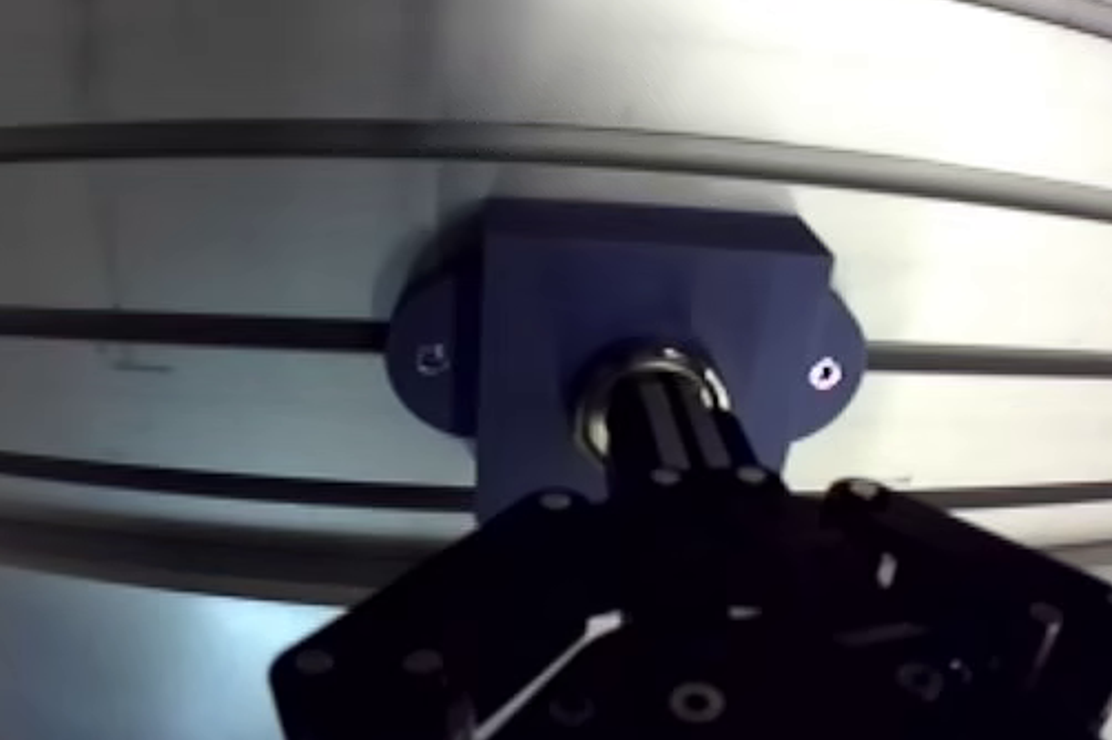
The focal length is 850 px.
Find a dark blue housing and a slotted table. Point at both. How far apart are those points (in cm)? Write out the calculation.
Dark blue housing: pixel (537, 297), depth ≈ 17.7 cm
Slotted table: pixel (140, 202), depth ≈ 18.9 cm
Offset across the image ≈ 9.8 cm
Depth offset = 18.9 - 17.7 = 1.2 cm
Total distance = √(offset across the image² + depth offset²) = √(9.8² + 1.2²) = 9.9 cm
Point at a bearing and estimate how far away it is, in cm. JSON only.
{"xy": [603, 382], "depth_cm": 18.0}
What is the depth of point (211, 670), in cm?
25.0
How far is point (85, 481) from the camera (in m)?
0.231
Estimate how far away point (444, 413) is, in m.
0.205
